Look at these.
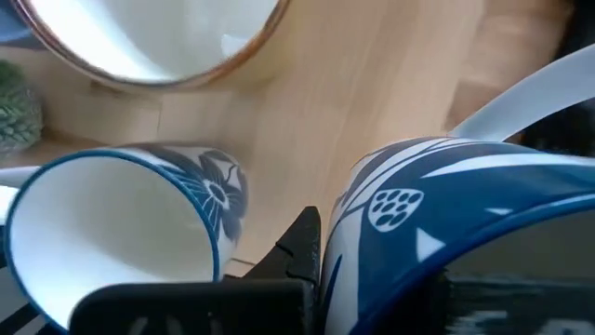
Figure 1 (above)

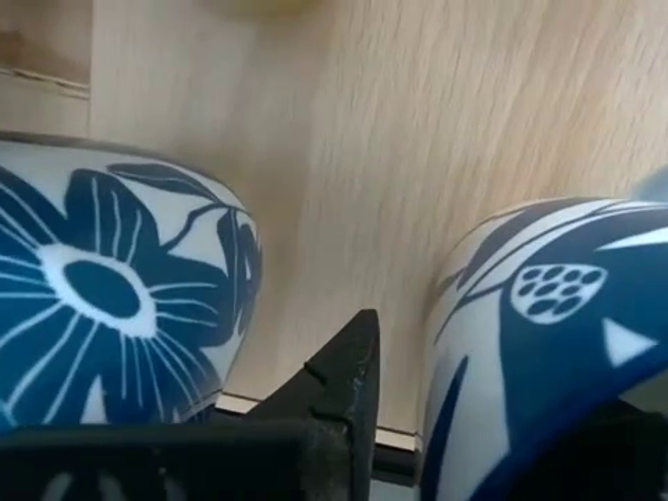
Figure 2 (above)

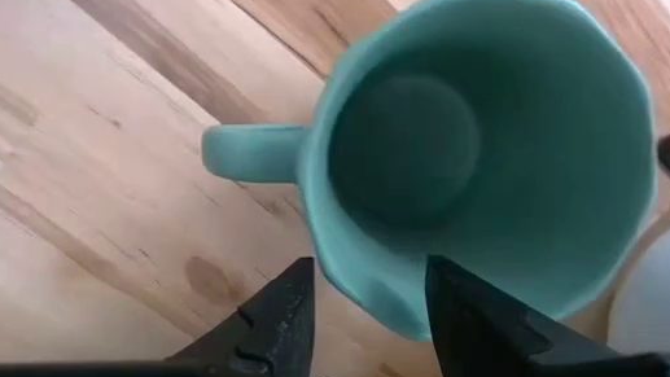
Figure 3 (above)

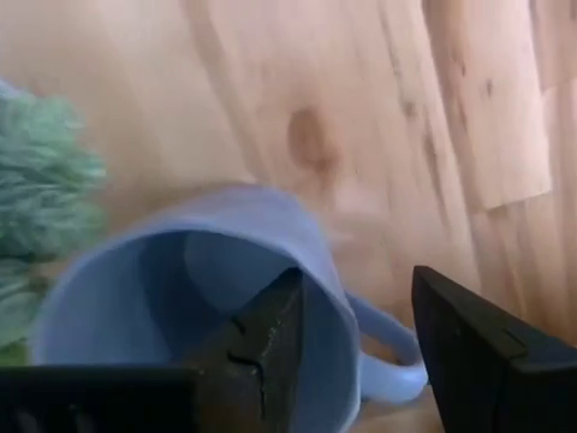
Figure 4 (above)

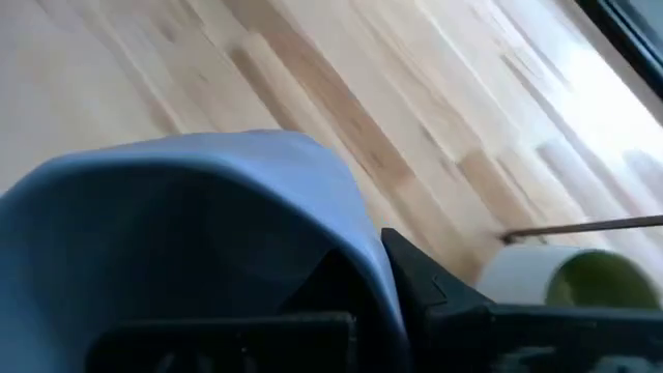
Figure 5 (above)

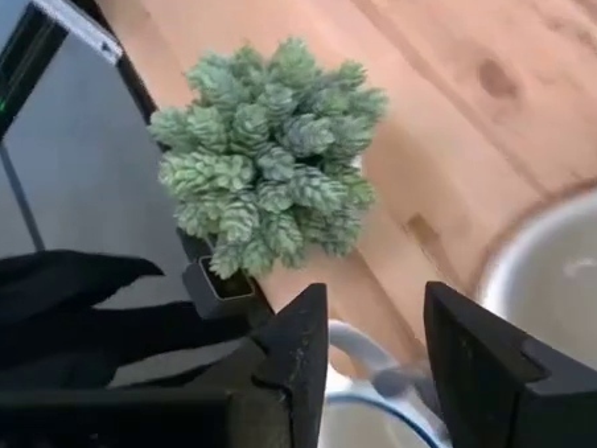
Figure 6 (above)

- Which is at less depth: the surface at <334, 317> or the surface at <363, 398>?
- It looks like the surface at <363, 398> is nearer.
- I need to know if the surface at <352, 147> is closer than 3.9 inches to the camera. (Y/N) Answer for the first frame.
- N
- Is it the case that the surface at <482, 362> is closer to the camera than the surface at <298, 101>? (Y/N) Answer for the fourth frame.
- Y
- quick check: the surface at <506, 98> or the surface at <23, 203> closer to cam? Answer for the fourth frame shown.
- The surface at <23, 203> is closest.
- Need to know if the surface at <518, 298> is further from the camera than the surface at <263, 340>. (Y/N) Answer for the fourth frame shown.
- Y
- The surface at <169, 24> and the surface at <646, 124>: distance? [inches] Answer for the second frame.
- About 5.7 inches, straight-line.
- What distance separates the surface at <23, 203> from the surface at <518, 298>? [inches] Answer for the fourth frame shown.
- 8.6 inches or so.
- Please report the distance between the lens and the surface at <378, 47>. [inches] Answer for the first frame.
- Looks like 8.0 inches.
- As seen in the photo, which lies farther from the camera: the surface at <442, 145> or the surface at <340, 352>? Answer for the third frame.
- That would be the surface at <340, 352>.
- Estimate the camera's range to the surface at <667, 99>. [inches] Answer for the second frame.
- About 4.8 inches.
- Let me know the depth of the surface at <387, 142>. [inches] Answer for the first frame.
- Somewhere near 8.4 inches.
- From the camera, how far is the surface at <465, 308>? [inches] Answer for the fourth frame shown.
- 2.9 inches, roughly.
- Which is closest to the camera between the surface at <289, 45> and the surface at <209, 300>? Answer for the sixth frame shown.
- The surface at <289, 45> is nearer the lens.
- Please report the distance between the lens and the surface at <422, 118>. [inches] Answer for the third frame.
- It's roughly 7.2 inches from the lens.
